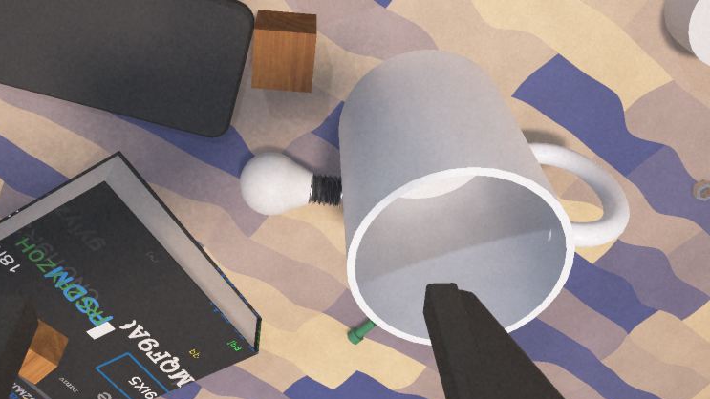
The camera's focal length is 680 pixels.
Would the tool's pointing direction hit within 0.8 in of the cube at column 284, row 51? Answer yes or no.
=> no
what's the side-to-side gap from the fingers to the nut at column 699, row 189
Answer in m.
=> right by 0.230 m
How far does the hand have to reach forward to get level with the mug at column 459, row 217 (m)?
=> 0.195 m
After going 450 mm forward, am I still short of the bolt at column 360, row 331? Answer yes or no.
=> no
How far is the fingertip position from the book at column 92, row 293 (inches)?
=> 11.0 in
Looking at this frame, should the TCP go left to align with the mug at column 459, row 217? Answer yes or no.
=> no
